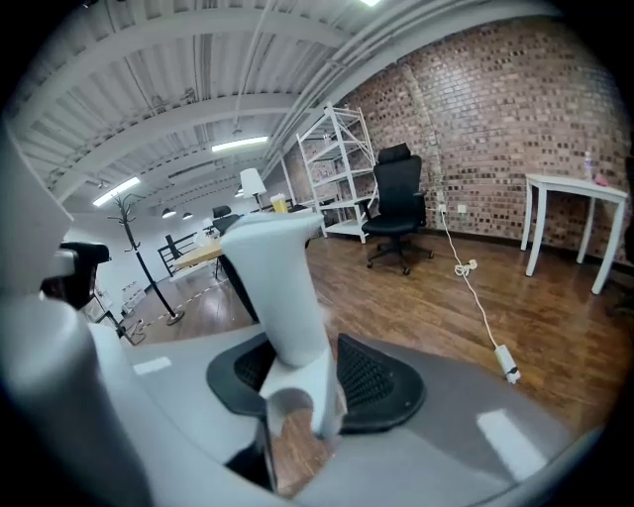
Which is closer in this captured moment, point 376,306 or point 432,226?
point 376,306

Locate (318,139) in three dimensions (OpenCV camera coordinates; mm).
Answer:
(2, -2036, 2369)

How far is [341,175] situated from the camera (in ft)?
6.218

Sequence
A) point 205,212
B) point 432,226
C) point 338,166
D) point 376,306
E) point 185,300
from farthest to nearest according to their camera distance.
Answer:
1. point 205,212
2. point 338,166
3. point 185,300
4. point 432,226
5. point 376,306

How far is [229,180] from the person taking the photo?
449.3 centimetres

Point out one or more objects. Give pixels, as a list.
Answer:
- handle (281, 288)

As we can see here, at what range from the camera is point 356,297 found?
3.766ft

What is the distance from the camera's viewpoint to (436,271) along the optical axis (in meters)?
1.079

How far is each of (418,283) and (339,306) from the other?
25.97 inches

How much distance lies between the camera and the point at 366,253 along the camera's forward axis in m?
1.790

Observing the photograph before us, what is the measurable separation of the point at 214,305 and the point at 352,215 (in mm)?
2736

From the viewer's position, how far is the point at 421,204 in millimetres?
1044

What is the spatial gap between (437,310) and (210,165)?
17.940 ft

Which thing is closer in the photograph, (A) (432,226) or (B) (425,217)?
(B) (425,217)

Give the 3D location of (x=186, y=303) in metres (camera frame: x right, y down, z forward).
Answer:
(-2.023, 0.820, 1.789)

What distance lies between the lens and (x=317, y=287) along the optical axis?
1.439 m

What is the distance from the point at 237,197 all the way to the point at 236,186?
38.9 centimetres

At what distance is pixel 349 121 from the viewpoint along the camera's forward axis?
183.4 cm
